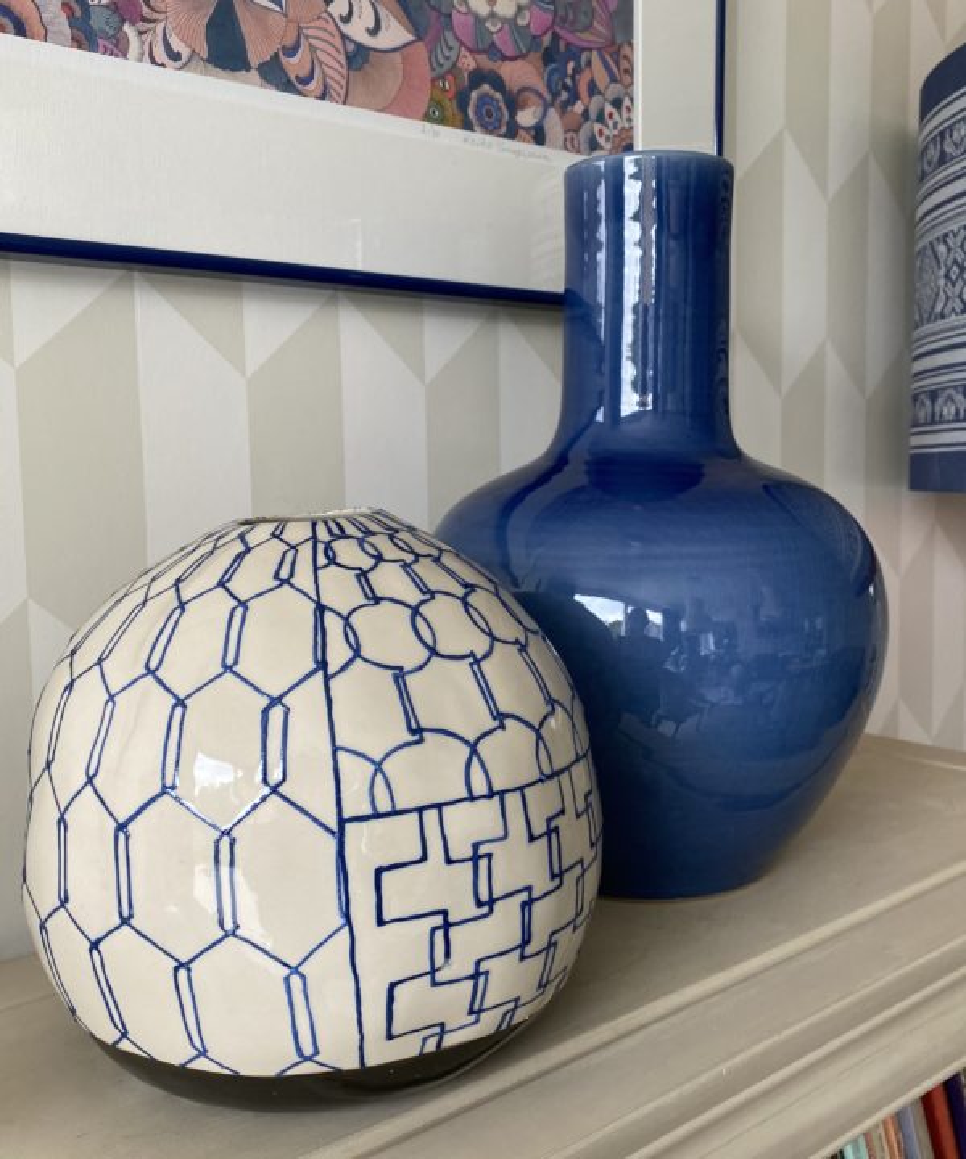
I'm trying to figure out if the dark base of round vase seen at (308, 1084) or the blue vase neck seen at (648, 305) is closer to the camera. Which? the dark base of round vase
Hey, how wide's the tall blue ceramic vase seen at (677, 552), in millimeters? 195 millimeters
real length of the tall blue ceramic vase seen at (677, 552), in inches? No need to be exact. 14 inches
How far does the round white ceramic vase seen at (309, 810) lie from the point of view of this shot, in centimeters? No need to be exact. 60 centimeters
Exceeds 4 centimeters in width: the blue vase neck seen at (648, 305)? yep
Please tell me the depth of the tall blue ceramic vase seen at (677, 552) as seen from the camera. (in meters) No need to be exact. 0.77 meters
